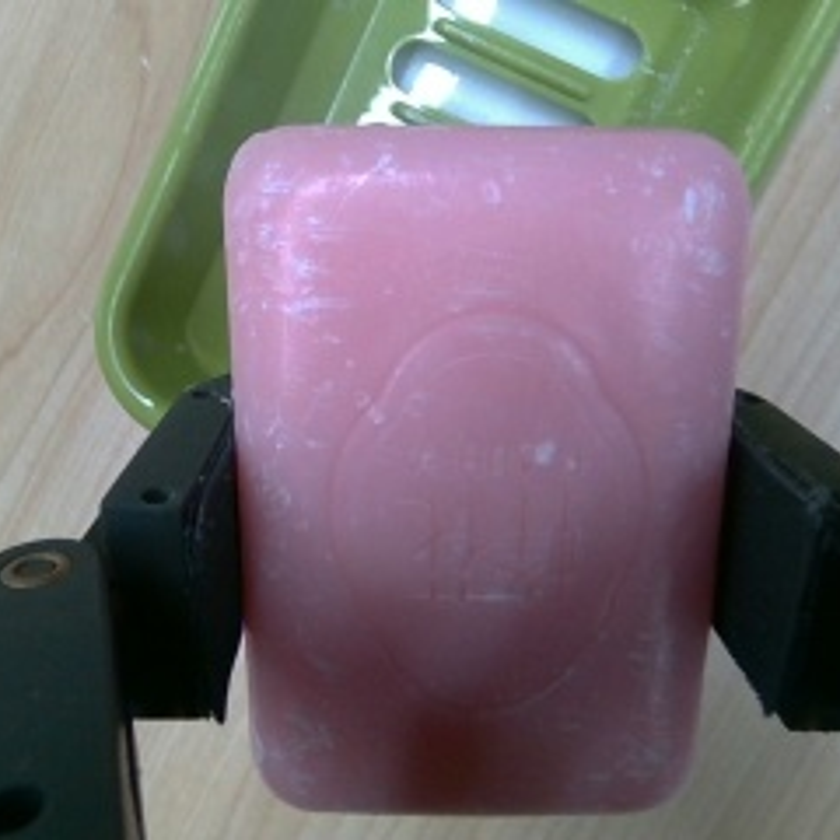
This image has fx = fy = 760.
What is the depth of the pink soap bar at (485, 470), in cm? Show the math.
True size ≈ 4.4 cm
Endpoints: (243, 470), (722, 470)
Size in the image = 722 − 243 = 479 px
Depth = focal length × true size ÷ size in the image = 760 × 4.4 ÷ 479 = 7.0 cm
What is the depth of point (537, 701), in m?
0.072
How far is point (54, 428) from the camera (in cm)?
17.8
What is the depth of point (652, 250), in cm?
6.4
